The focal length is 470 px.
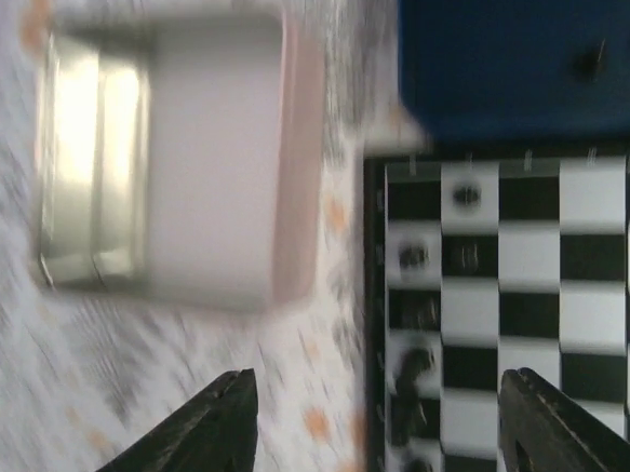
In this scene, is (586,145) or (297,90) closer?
(586,145)

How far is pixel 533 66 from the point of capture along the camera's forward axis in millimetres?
250

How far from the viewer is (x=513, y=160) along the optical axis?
24.2 centimetres

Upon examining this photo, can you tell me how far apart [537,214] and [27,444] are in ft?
1.439

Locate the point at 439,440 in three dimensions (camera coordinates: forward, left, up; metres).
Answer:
(0.263, -0.071, -0.117)

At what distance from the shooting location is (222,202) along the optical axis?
0.339 metres

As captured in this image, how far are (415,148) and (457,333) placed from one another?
10.8 centimetres

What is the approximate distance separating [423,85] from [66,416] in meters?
0.374

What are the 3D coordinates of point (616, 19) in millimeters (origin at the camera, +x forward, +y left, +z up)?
(232, -163, 117)

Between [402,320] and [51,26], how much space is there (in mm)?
301

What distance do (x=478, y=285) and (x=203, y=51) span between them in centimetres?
24.8

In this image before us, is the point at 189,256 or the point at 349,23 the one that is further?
the point at 189,256

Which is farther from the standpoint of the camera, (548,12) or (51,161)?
(51,161)

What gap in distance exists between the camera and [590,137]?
0.227 metres

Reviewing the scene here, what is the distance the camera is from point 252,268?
0.330 metres

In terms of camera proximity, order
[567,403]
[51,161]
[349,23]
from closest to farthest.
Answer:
1. [567,403]
2. [349,23]
3. [51,161]

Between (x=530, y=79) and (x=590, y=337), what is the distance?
14.6cm

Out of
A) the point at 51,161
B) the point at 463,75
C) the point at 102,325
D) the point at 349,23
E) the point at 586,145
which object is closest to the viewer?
the point at 586,145

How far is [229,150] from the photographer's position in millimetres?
335

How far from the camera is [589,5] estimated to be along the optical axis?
237 millimetres

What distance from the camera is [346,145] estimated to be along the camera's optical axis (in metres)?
0.298

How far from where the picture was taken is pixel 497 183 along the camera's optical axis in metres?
0.246

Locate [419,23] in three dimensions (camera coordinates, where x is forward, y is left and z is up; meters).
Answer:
(0.275, -0.064, 0.129)
